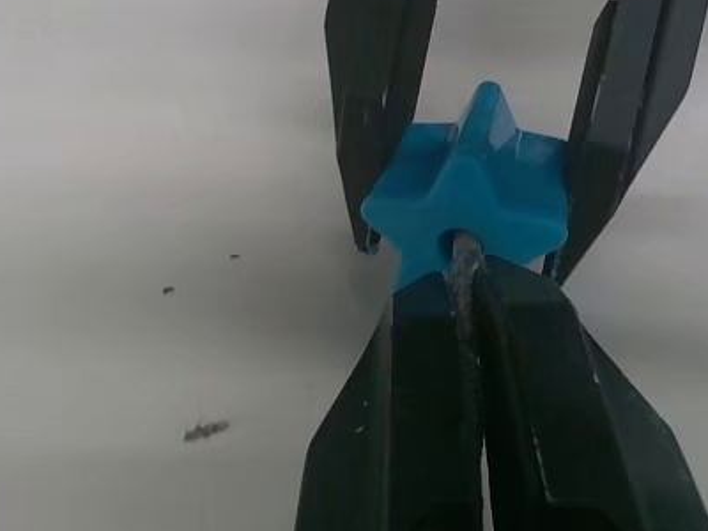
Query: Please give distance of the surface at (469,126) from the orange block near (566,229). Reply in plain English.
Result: I don't see an orange block.
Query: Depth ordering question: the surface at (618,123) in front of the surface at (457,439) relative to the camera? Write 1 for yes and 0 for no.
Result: 0
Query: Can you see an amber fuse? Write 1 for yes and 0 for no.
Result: 0
